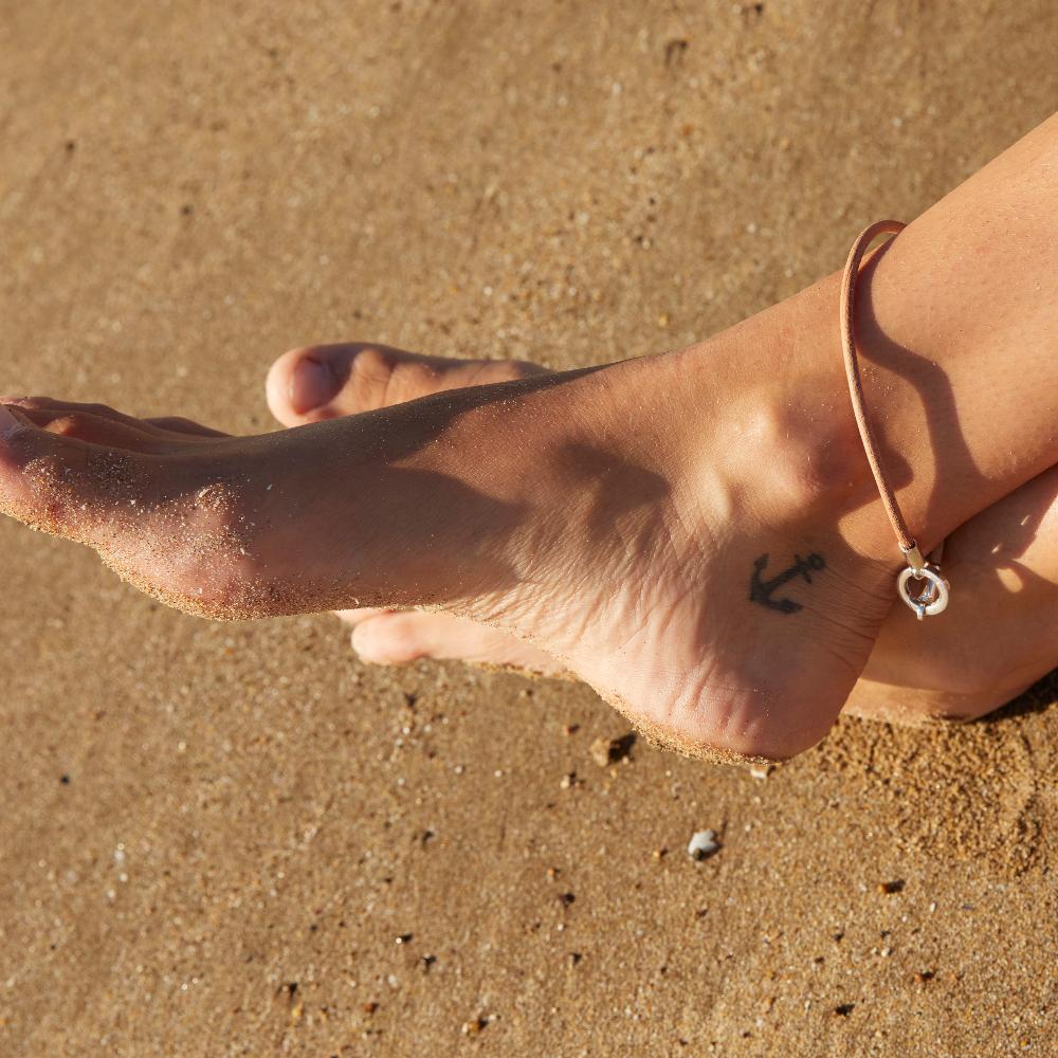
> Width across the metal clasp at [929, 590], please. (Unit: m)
0.013 m
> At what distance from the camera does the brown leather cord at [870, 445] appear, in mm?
445 mm
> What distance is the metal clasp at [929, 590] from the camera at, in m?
0.465 m
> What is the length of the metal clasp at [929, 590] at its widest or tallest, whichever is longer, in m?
0.021 m
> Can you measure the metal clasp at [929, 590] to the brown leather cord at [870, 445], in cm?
4.8 cm
